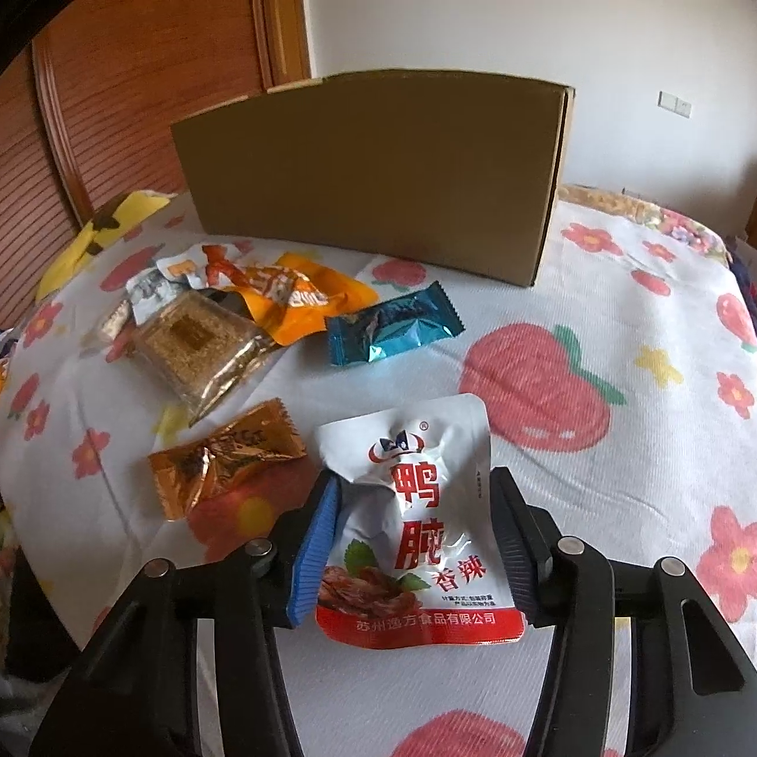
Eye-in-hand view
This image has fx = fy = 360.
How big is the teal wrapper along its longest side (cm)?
6.3 cm
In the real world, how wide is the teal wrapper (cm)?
2.7 cm
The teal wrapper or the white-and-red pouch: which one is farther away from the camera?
the teal wrapper
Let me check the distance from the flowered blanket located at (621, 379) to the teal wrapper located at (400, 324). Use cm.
11.5 cm
